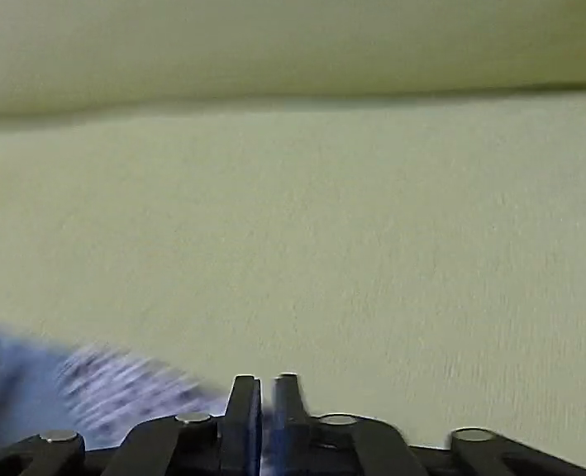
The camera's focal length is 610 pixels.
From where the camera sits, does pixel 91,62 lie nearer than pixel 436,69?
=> No
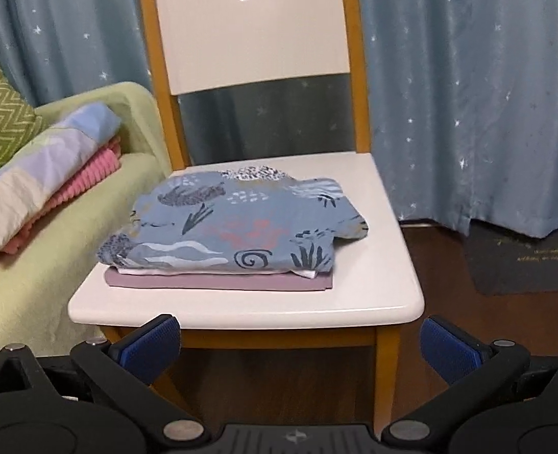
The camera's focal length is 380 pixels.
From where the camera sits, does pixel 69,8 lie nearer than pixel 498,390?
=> No
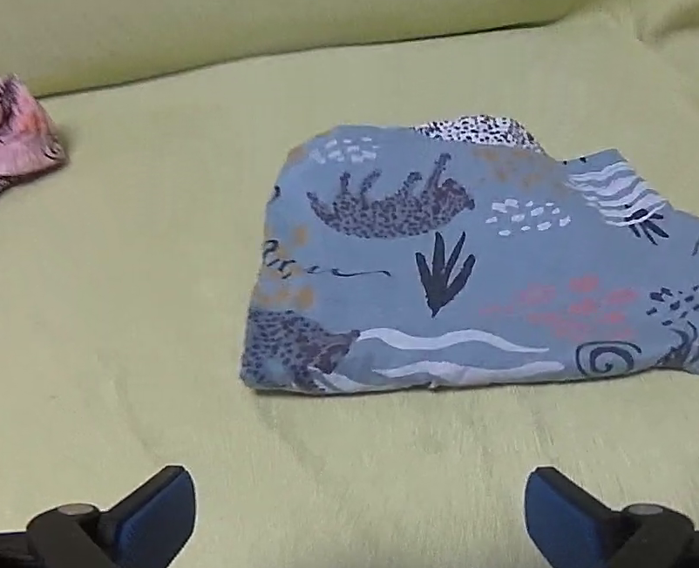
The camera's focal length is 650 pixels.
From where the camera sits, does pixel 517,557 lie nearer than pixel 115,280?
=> Yes
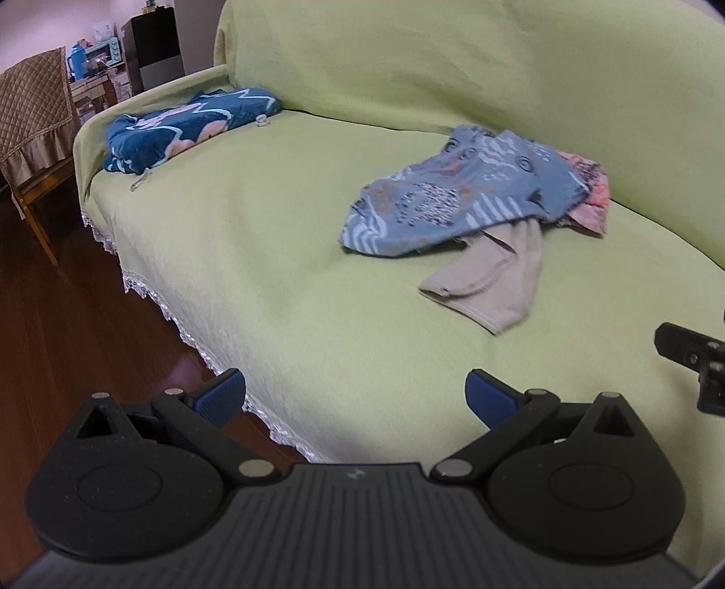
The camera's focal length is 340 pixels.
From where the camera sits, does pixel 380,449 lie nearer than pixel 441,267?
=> Yes
